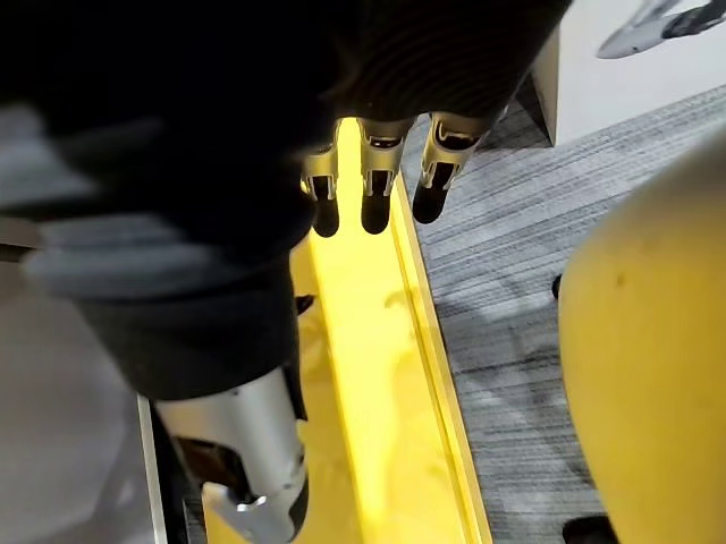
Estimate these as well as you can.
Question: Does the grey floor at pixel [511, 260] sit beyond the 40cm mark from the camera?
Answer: Yes.

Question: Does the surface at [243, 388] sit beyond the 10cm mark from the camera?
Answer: No.

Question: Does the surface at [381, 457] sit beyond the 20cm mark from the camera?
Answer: Yes.

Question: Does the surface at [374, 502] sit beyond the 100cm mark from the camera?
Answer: No.

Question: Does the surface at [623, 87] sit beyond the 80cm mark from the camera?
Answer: No.

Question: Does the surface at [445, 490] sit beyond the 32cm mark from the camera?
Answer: Yes.

